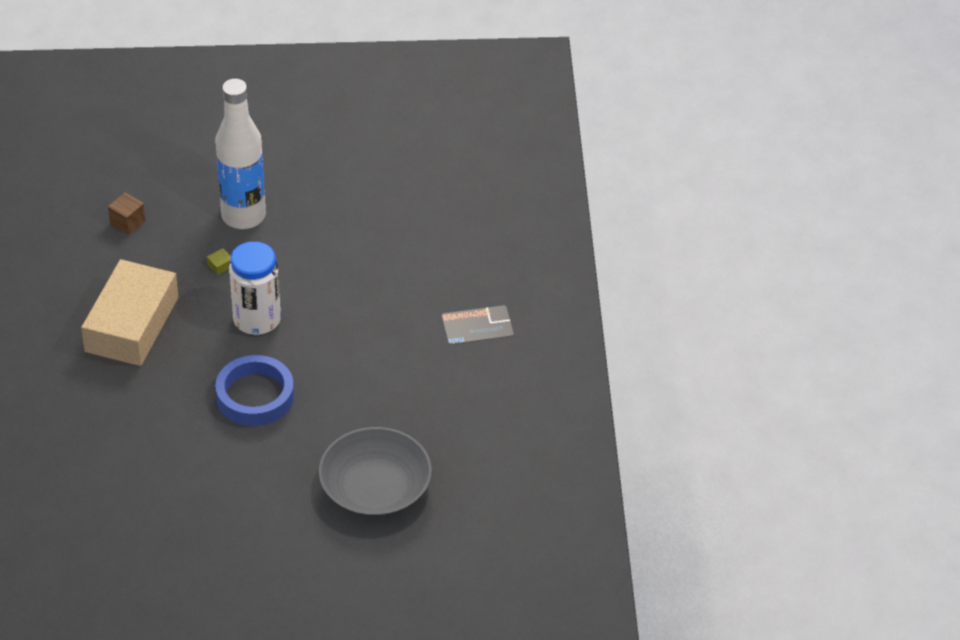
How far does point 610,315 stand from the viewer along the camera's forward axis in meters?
4.61

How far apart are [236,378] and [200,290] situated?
16.6 cm

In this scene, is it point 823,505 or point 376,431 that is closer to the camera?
point 376,431

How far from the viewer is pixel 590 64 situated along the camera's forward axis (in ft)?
16.57

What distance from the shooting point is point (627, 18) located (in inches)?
202.44

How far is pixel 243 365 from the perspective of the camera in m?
3.39

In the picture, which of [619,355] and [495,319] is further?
[619,355]

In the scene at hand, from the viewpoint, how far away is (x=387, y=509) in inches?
128.04

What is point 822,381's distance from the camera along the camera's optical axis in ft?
14.82

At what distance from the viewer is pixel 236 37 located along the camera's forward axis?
5.09 meters

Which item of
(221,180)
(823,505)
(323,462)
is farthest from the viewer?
(823,505)

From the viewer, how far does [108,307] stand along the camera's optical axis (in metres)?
3.42

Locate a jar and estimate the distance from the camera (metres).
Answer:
[255,288], 3.385 metres

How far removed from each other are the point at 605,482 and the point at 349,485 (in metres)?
0.32

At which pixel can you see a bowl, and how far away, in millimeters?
(375,470), 3301 millimeters

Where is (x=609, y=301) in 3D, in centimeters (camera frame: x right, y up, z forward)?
(22.6, 3.2, 463.6)

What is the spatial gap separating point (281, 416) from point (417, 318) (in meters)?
0.24

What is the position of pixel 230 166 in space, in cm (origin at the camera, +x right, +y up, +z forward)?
(-32.8, 20.2, 350.2)

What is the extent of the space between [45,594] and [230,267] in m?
0.50
